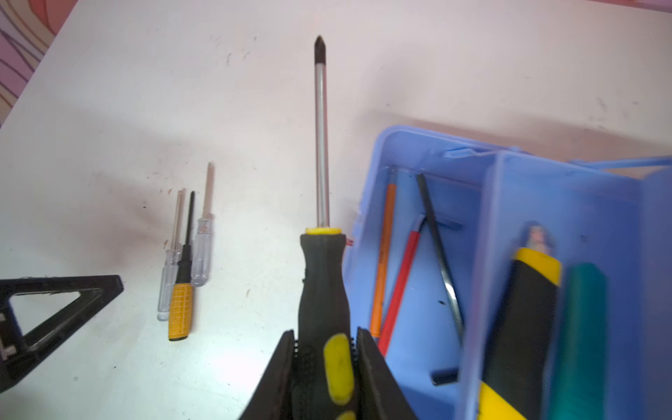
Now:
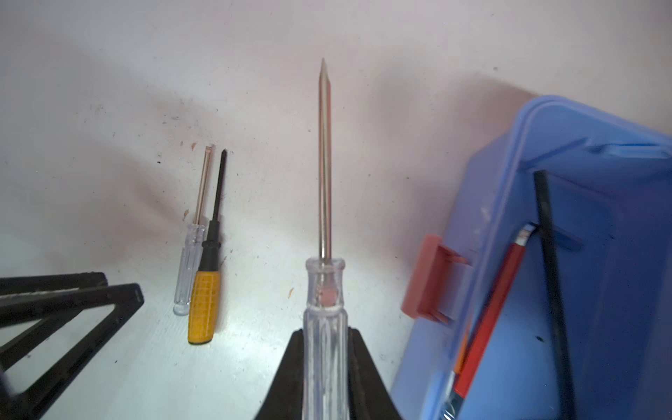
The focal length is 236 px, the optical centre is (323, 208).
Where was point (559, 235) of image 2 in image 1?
[443, 220]
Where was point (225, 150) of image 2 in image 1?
[193, 191]
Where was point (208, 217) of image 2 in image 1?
[182, 243]
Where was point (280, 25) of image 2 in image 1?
[229, 96]
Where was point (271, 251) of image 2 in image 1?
[231, 262]
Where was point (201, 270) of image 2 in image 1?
[177, 283]
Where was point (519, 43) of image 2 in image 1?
[403, 85]
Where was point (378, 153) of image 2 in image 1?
[307, 177]
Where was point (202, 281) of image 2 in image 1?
[178, 291]
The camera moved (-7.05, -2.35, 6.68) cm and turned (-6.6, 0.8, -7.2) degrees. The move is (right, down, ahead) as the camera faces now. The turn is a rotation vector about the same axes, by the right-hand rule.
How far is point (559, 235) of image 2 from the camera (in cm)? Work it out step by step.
In image 1: (443, 220)
Lens distortion: small
Without the rotation = (443, 220) rotated by (6.6, -0.8, 7.2) degrees = (438, 207)
Parallax in x = 438 − 559 = -121 px
Pixels from centre = 438 − 323 = 115 px
Depth = (focal length × move right − pixels from centre × move ahead) ÷ parallax = (236 × (-7.05) − 115 × 6.68) ÷ (-121) = (-1663.8 − 768.2) ÷ (-121) = -2432 ÷ (-121) = 20.1 cm
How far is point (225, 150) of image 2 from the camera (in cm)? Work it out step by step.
In image 1: (193, 191)
Lens distortion: small
Without the rotation = (193, 191) rotated by (6.6, -0.8, 7.2) degrees = (191, 146)
Parallax in x = 191 − 225 = -34 px
Pixels from centre = 191 − 323 = -132 px
Depth = (focal length × move right − pixels from centre × move ahead) ÷ parallax = (236 × (-7.05) − (-132) × 6.68) ÷ (-34) = (-1663.8 − (-881.76)) ÷ (-34) = -782.04 ÷ (-34) = 23.0 cm
